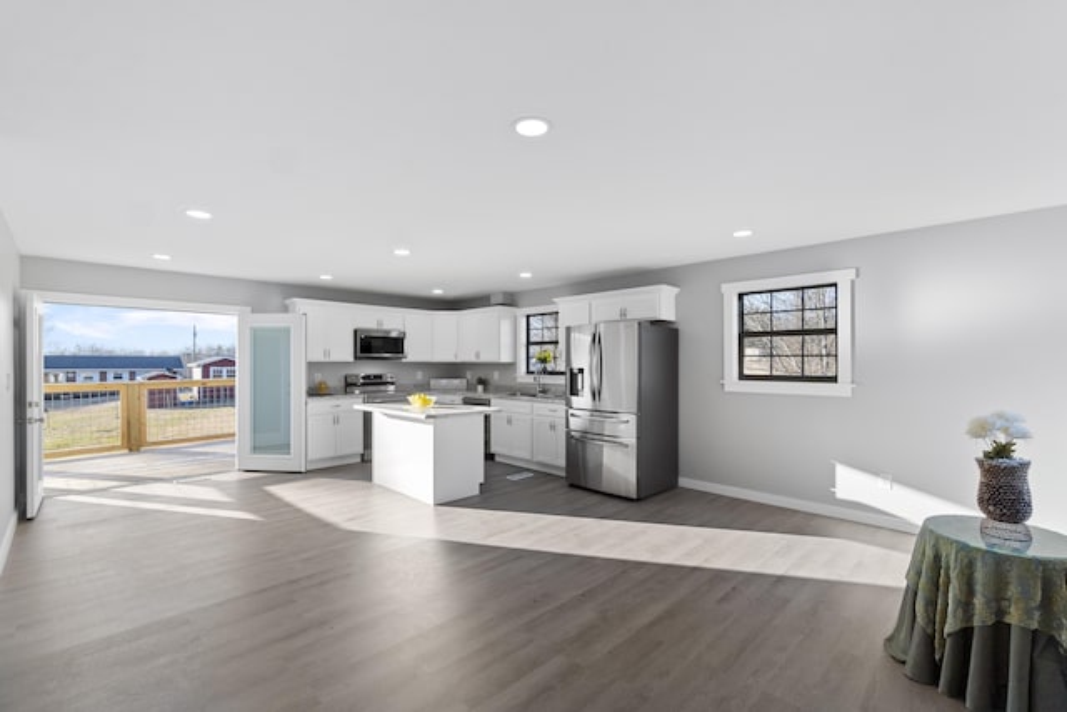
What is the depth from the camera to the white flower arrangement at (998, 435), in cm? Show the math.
Edge pixels: (966, 435), (1032, 435)
Actual size across the view ≈ 30.3 cm
Size in pixels = 1032 - 966 = 66 px
Focal length ≈ 520 px
Depth = focal length × actual size / size in pixels = 520 × 30.3 / 66 = 238.7 cm
